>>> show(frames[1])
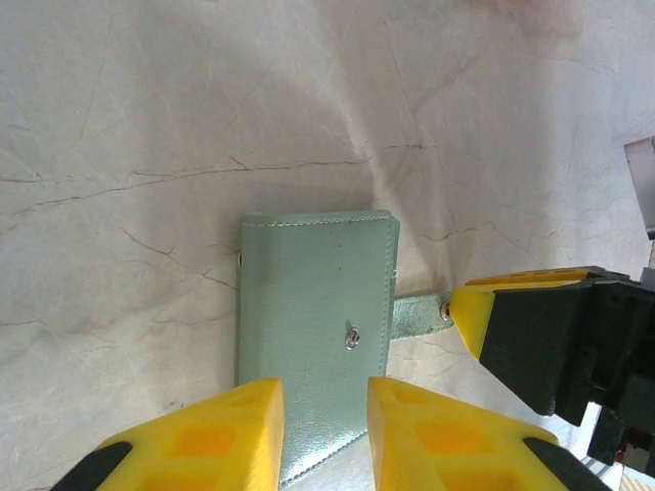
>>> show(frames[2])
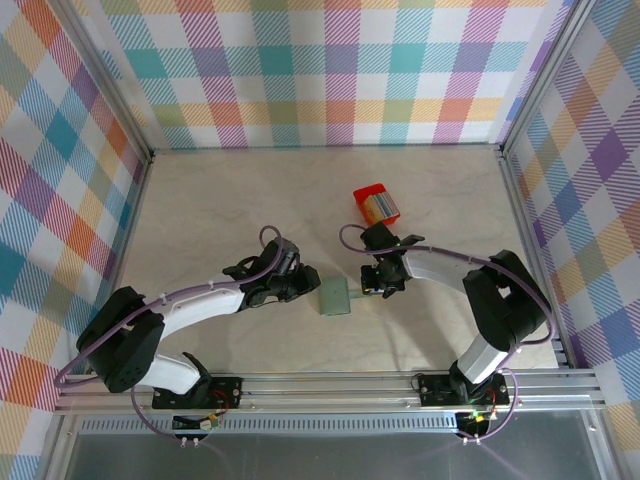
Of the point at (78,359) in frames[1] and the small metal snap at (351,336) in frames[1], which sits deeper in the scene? small metal snap at (351,336) in frames[1]
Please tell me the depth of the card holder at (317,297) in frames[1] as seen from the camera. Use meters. 0.147
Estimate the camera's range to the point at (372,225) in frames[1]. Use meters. 0.162
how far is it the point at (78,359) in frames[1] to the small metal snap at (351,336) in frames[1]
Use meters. 0.094
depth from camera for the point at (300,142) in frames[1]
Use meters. 0.154
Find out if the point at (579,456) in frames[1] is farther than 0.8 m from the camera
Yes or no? No
